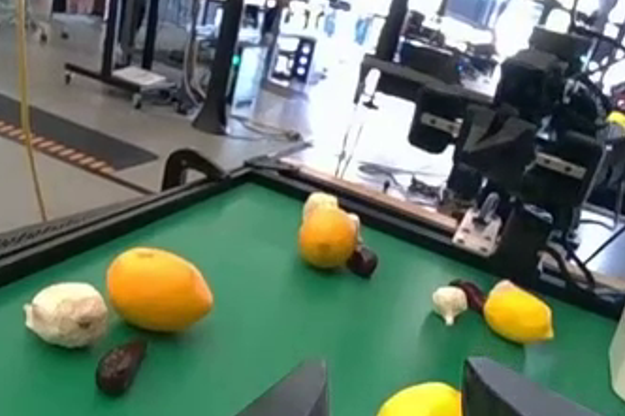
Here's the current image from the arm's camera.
On which side of the gripper's jaws does the yellow fruit seen at (160, 296) appear in the photo, left or right? Left.
With the yellow fruit seen at (160, 296) as the goal, is the required motion of the garlic bulb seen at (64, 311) to the left or to the right in the image? Right.
